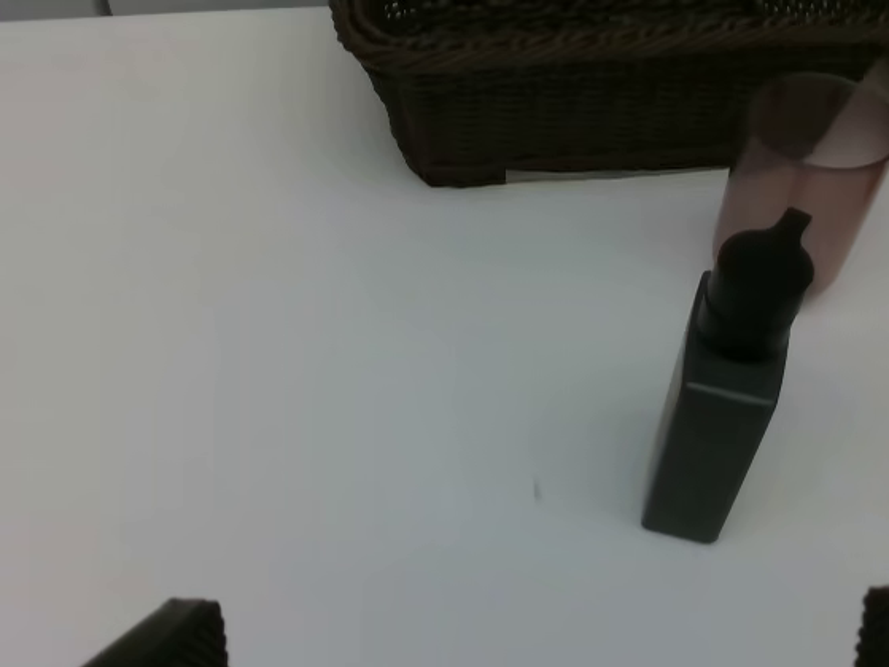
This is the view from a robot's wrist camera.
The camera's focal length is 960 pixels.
To back away from the mauve cup, should the gripper move toward the right or left side of the image? -> Left.
During a left-to-right gripper sweep in the camera's view, is the mauve cup reached after or before the gripper's present spot? -> After.
